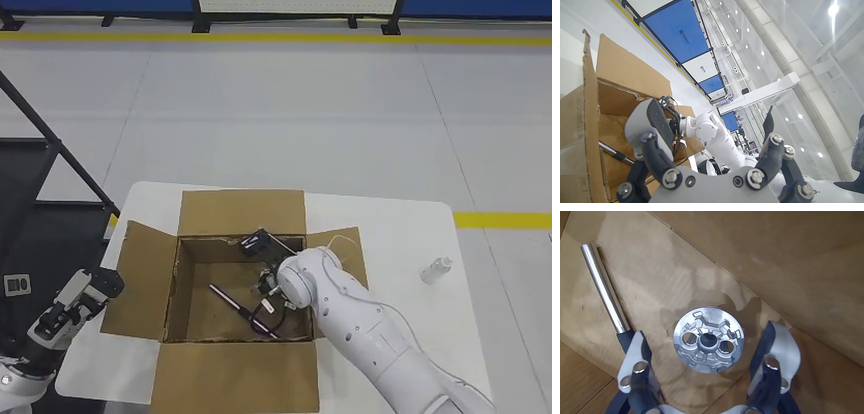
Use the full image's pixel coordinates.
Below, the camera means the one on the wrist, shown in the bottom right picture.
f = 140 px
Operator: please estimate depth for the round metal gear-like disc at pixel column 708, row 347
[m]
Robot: approximately 0.110 m
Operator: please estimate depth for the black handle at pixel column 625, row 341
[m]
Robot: approximately 0.168 m
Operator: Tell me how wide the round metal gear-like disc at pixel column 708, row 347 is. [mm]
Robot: approximately 57 mm
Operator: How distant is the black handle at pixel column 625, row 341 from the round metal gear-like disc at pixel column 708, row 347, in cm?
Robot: approximately 11.7 cm
